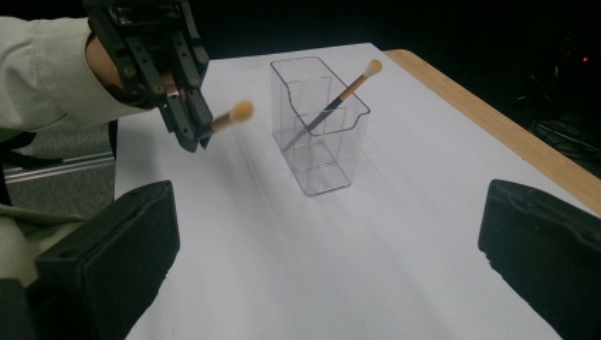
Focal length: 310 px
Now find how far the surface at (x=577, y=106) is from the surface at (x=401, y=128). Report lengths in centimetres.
Just about 177.5 cm.

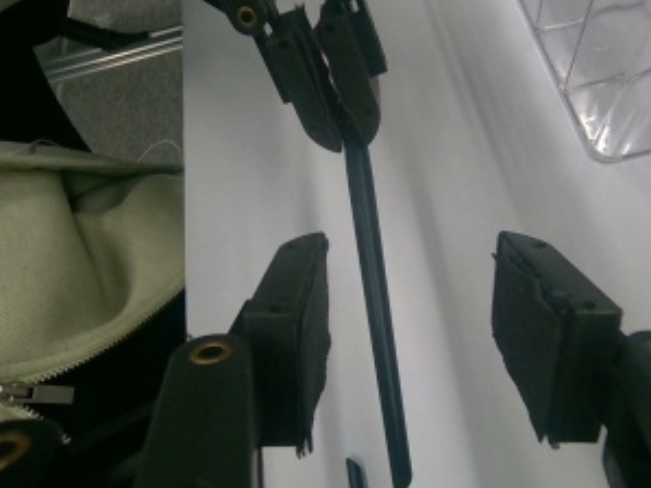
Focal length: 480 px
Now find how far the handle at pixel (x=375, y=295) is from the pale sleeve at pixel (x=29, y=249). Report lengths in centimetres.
Just about 21.2 cm.

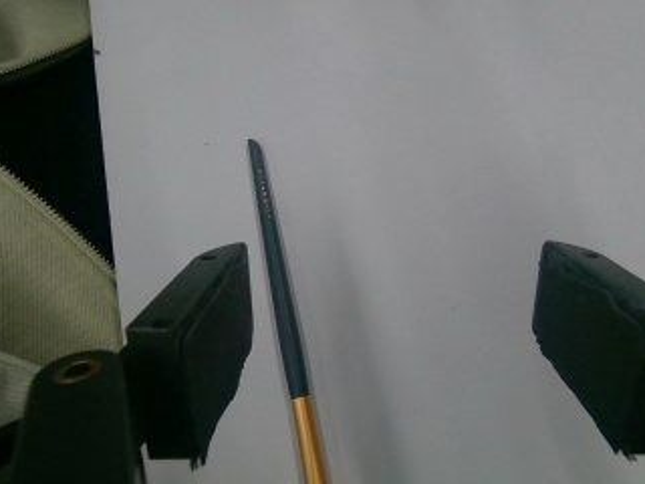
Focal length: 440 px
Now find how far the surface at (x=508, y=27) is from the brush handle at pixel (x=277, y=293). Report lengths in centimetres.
Just about 16.8 cm.

